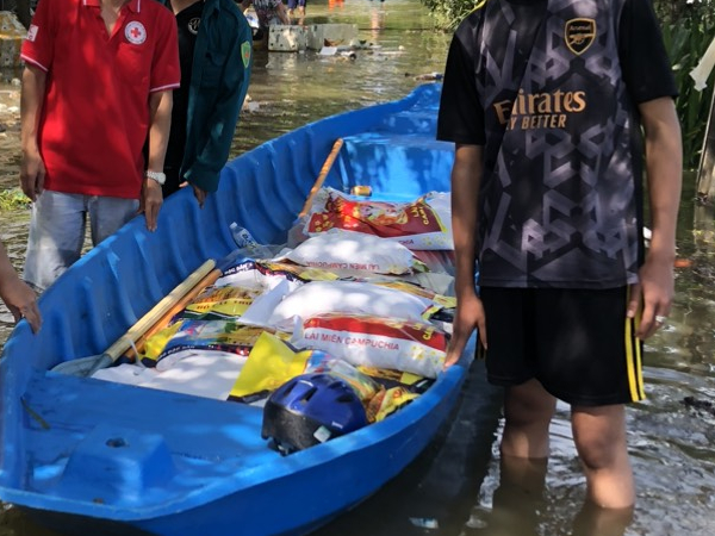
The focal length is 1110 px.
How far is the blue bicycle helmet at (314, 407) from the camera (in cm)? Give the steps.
Opposite edges: (261, 434), (360, 397)
True span: about 31.3 cm
Span in pixels = sqrt((360 - 261)^2 + (434 - 397)^2) = 106 px
Depth = focal length * true span / span in pixels = 1110 * 31.3 / 106 = 327.8 cm
